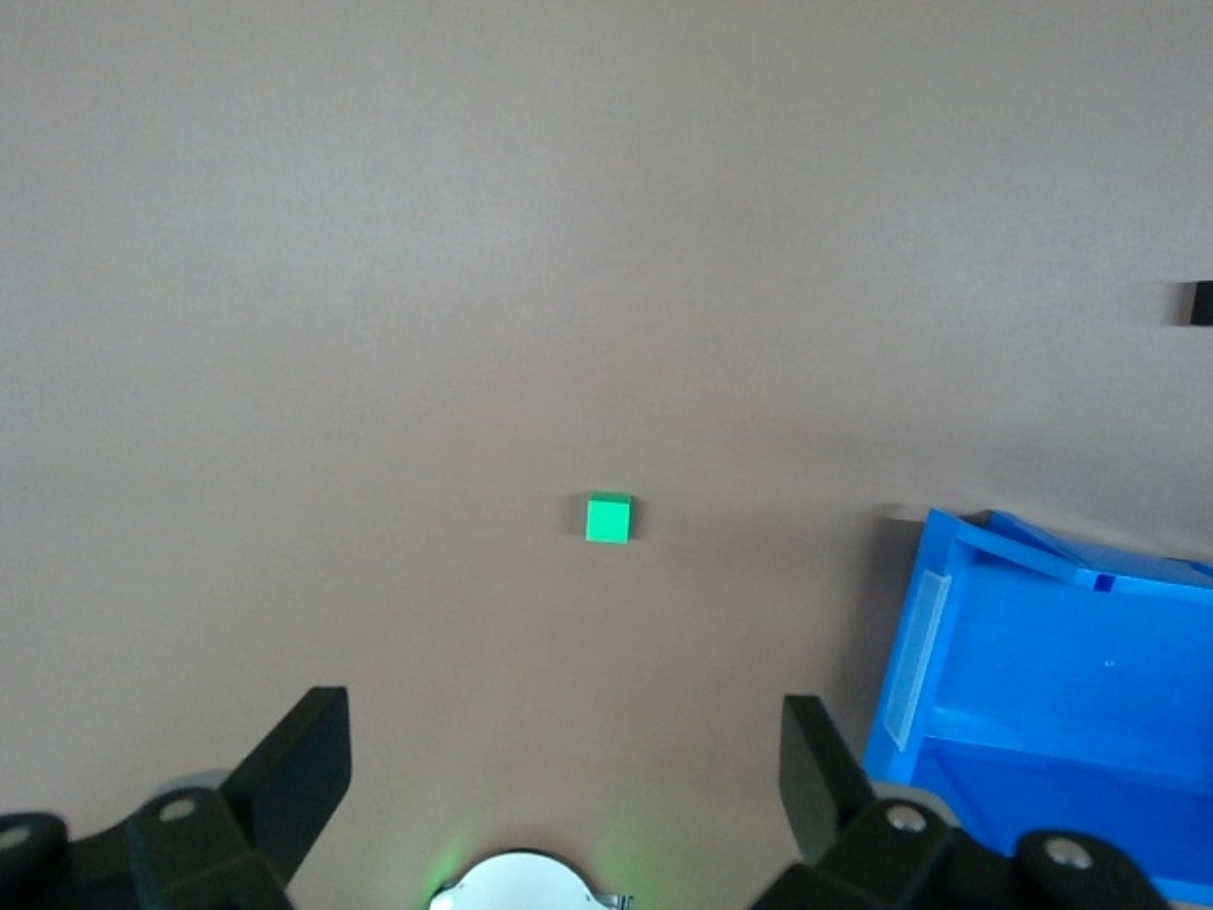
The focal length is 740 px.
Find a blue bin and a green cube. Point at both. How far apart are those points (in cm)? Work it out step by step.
Blue bin: pixel (1047, 700), depth ≈ 65.8 cm
Green cube: pixel (609, 512), depth ≈ 62.0 cm
Gap across the image ≈ 43.1 cm
Depth gap = 65.8 − 62.0 = 3.8 cm
Distance = √(gap across the image² + depth gap²) = √(43.1² + 3.8²) = 43.3 cm
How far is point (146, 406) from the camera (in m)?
0.643
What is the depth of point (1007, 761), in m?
0.654
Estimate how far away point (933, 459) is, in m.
0.626
